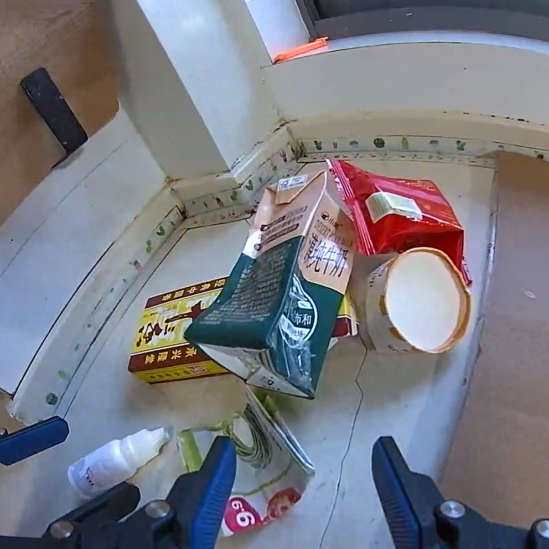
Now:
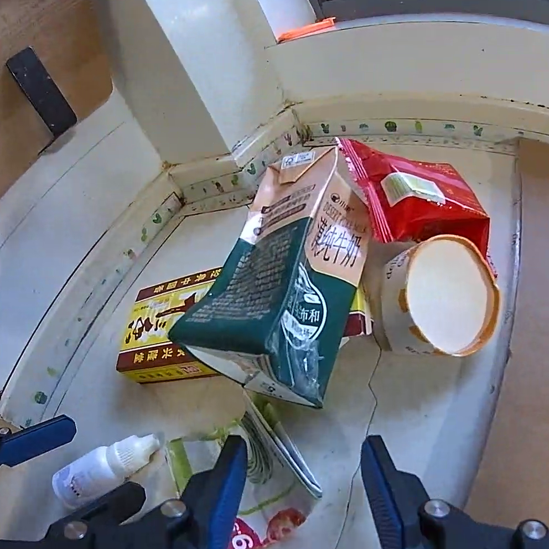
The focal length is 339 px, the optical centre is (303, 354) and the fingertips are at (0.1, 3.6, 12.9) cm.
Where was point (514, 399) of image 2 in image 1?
[486, 391]
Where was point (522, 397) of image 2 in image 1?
[493, 388]
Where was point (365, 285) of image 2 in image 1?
[351, 292]
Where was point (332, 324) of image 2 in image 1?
[322, 327]
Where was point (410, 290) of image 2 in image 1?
[389, 296]
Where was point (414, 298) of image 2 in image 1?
[393, 303]
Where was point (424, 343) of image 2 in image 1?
[403, 342]
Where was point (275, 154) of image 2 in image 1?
[271, 170]
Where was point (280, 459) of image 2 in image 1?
[279, 443]
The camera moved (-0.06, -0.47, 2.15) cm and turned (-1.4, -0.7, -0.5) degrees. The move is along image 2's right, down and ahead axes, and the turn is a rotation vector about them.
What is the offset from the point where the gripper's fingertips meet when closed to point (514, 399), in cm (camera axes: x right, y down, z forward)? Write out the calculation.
Match in image 1: (486, 391)
Lens distortion: too large to triangulate
Estimated depth ~ 11.5 cm
Right of the camera ~ 8.4 cm
Down from the camera ~ 1.8 cm
From the fingertips = (right, down, depth) - fingertips = (8.4, 1.8, 11.5) - (0.1, 3.6, 12.9) = (8.3, -1.8, -1.4) cm
Between the fingers? no
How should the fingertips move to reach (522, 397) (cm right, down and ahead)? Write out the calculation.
Match in image 1: (493, 388)
Lens distortion: too large to triangulate
Estimated depth ~ 11.5 cm
Right of the camera ~ 8.8 cm
Down from the camera ~ 1.7 cm
From the fingertips = (right, down, depth) - fingertips = (8.8, 1.7, 11.5) - (0.1, 3.6, 12.9) = (8.7, -1.9, -1.4) cm
Between the fingers? no
